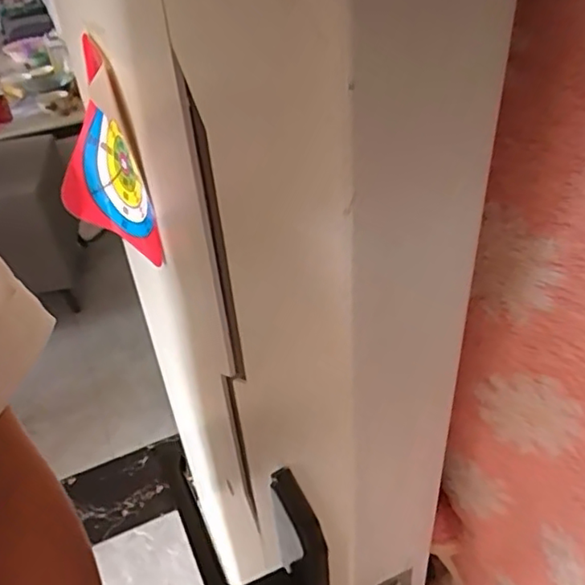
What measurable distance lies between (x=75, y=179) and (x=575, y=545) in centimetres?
49.7

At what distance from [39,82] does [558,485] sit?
2440mm

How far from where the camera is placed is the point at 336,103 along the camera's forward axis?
0.444 ft

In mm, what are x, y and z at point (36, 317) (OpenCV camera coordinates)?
(-143, 14, 329)

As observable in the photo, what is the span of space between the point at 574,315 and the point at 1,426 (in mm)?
300

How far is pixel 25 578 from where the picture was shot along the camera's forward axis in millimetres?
328

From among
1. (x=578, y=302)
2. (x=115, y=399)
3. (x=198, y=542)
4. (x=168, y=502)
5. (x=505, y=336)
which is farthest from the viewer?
(x=115, y=399)

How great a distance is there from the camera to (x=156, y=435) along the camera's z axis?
1.52 meters

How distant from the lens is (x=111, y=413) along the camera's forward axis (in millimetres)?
1565

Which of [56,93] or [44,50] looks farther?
[44,50]

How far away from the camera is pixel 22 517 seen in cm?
33.4

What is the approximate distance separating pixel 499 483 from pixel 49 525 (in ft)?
0.82

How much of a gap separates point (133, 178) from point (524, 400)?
38.5cm

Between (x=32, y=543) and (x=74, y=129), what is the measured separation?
1.94 meters

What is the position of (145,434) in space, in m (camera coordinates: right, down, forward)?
(-0.378, 0.366, 1.520)

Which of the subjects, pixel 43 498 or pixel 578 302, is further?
pixel 43 498

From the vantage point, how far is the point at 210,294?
36.2cm

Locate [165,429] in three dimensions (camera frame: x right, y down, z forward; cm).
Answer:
(-32.8, 35.5, 152.7)

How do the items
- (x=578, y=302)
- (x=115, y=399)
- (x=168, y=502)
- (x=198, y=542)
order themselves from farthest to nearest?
(x=115, y=399) → (x=168, y=502) → (x=198, y=542) → (x=578, y=302)

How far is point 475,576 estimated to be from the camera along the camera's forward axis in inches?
14.55

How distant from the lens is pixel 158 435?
1.52 meters

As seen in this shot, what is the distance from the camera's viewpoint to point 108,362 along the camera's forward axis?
1686 millimetres

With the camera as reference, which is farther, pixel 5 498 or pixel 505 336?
pixel 5 498
